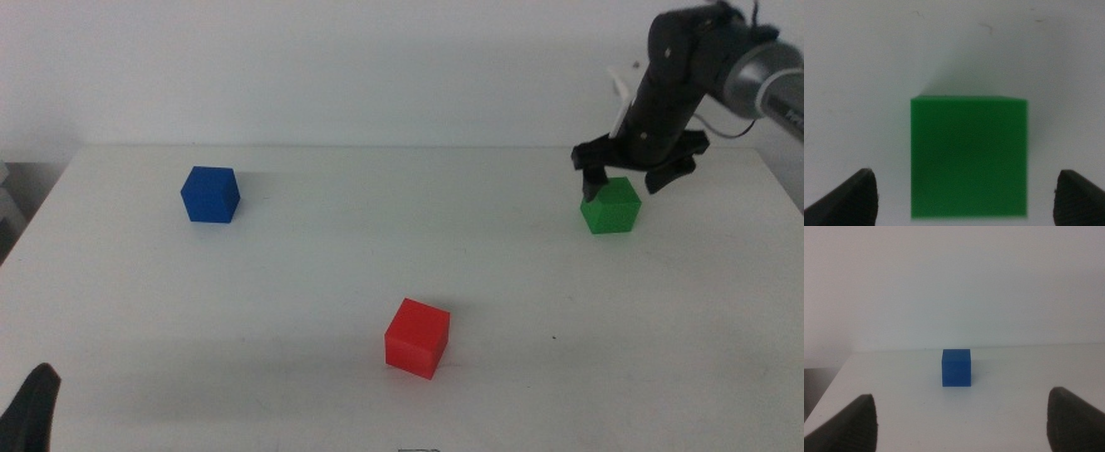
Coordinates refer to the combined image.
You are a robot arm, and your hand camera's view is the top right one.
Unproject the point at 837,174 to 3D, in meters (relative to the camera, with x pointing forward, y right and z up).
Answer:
(0.171, -0.068, -0.036)

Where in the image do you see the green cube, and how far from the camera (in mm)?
(969, 156), 136 mm

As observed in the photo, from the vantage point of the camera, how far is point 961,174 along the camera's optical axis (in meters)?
0.136

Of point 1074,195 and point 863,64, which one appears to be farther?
point 863,64

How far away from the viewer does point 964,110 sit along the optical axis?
0.442ft

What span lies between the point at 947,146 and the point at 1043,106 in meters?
0.072

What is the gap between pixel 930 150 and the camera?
0.134 metres

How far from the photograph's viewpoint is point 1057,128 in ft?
0.585

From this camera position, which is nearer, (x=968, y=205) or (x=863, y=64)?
(x=968, y=205)

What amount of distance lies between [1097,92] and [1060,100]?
2.3cm

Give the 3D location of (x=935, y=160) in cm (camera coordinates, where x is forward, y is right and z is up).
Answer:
(13.4, -0.9, -2.2)

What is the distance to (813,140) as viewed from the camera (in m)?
0.168

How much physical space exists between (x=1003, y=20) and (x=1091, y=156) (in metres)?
0.097

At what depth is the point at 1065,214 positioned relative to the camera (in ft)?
0.358

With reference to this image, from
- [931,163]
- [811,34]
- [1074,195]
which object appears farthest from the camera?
[811,34]

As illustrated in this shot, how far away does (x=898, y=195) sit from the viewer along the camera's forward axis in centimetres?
17.6

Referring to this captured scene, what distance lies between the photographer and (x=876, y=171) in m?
0.175

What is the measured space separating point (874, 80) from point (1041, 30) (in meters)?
0.101
